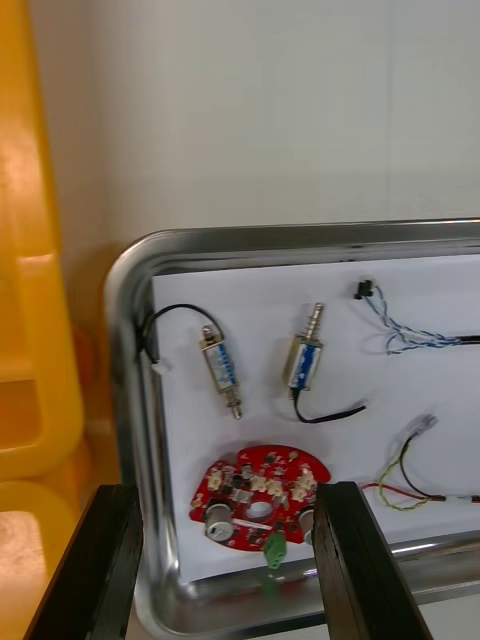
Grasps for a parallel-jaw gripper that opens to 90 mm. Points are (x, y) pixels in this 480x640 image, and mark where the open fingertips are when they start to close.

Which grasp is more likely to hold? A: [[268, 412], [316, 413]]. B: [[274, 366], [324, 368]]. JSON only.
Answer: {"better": "B", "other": "slips"}

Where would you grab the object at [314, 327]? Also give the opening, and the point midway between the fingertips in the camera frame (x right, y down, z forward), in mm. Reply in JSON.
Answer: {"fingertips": [[270, 358], [325, 372]], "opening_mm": 38, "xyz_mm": [42, 34, 244]}

